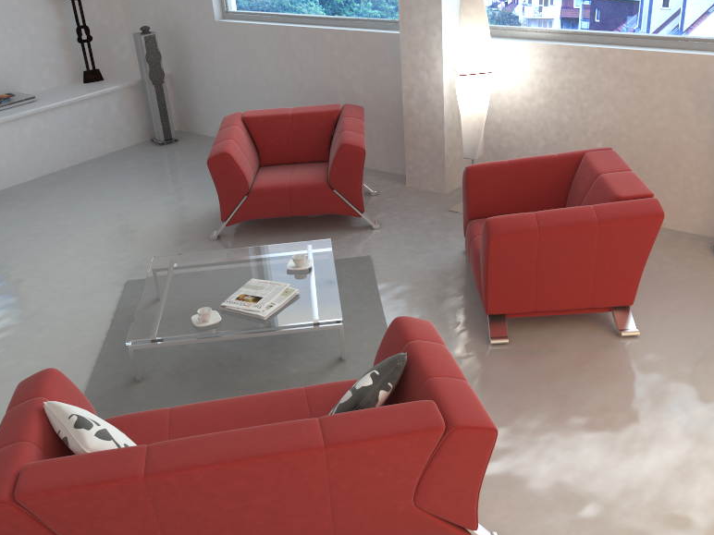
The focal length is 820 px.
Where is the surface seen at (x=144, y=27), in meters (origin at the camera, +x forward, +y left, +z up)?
(8.15, 2.10, 2.37)

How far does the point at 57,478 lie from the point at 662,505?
236 cm

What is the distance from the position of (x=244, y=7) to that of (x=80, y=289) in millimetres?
3572

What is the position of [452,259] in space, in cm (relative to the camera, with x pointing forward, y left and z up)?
(561, -65, 6)

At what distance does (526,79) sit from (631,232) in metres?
2.12

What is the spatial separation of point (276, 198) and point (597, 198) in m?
2.36

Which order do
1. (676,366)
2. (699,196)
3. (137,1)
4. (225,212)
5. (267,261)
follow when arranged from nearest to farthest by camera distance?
(676,366) < (267,261) < (699,196) < (225,212) < (137,1)

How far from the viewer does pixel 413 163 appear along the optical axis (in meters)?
6.81

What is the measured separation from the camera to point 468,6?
5689 millimetres

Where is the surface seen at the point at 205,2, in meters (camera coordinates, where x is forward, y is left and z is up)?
(8.01, 1.46, 2.56)

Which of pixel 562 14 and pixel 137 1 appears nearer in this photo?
pixel 562 14

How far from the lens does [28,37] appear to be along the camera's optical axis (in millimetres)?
8158

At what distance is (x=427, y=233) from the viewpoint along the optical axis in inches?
237

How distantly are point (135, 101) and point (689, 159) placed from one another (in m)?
5.54

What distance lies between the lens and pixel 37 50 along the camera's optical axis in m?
8.26

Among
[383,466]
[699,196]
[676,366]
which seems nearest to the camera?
[383,466]

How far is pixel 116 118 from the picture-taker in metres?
8.45

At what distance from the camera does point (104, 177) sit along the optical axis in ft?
25.5

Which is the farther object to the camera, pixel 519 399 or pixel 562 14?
pixel 562 14

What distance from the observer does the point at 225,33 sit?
8.00m

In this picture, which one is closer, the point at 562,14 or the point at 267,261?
the point at 267,261

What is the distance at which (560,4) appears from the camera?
5.85 metres

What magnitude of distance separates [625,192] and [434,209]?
2.12 meters
